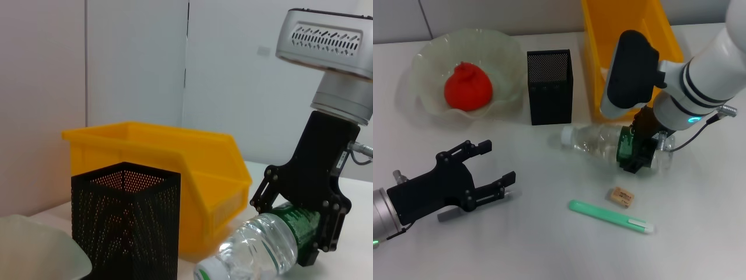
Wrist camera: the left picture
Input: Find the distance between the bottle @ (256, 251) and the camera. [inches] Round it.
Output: Its depth is about 12 in.
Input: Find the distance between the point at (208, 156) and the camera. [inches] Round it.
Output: Its depth is about 20 in.
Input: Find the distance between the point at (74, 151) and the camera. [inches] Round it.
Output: Its depth is about 18 in.
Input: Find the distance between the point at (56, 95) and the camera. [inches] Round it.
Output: Its depth is about 20 in.
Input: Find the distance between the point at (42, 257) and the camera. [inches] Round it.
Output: Its depth is about 12 in.
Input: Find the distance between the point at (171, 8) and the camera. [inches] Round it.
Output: Its depth is about 31 in.
